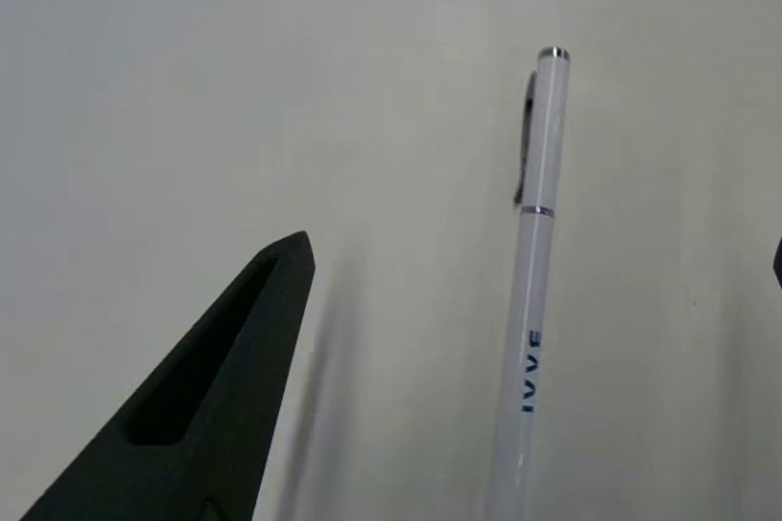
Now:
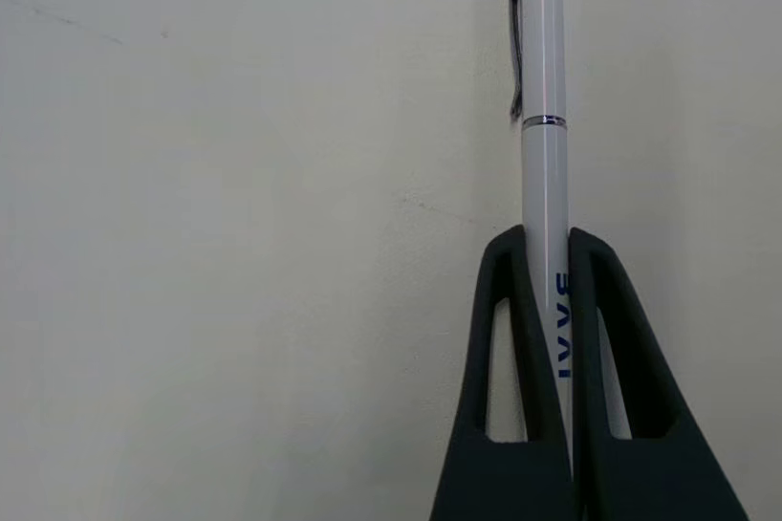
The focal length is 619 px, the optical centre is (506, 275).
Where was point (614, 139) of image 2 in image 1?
out of view
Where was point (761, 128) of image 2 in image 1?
out of view
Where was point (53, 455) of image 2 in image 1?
out of view
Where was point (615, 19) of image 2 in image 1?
out of view
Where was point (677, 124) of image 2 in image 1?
out of view
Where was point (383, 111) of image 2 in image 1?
out of view
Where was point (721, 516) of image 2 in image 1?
on the gripper
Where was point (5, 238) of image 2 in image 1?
out of view
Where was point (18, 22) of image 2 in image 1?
out of view
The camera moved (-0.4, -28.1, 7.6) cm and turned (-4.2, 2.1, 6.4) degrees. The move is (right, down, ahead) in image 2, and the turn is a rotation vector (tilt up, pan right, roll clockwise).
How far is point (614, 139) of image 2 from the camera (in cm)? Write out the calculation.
Same point in image 1: out of view, so can't triangulate
Depth: about 13.5 cm
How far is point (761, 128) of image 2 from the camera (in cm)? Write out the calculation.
Same point in image 1: out of view, so can't triangulate
Depth: about 13.8 cm
